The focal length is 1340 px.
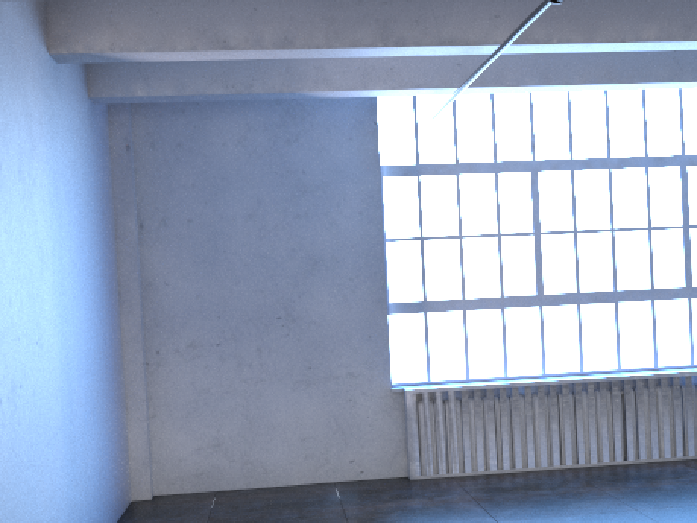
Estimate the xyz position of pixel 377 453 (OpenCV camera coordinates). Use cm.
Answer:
(28, 184, 1287)

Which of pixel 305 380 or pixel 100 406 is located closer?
pixel 100 406

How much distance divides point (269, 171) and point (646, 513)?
499cm

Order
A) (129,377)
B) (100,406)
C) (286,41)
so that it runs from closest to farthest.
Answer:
(286,41), (100,406), (129,377)

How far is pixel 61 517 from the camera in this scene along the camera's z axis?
8.55 metres

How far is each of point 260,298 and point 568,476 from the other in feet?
11.0

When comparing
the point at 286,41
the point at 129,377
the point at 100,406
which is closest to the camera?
the point at 286,41

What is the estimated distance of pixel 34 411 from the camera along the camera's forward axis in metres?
7.85

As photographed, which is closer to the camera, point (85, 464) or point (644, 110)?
point (85, 464)

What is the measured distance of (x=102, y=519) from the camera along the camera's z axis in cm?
1043

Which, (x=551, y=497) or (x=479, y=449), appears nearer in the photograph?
(x=551, y=497)

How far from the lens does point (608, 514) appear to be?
32.9ft

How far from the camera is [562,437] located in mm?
12772

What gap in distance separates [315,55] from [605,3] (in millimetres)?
2078

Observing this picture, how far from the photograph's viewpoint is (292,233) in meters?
12.9

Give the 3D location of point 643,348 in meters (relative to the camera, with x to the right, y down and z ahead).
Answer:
(2.93, 0.87, 13.16)

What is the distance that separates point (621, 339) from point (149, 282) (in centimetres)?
459

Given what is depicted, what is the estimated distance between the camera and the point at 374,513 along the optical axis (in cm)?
1087

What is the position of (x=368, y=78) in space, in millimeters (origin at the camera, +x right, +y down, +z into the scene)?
(172, -1518, 11351)

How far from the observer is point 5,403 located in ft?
23.1

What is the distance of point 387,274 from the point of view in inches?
513

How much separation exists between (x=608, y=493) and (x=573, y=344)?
2.35 m

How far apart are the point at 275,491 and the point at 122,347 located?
192 centimetres
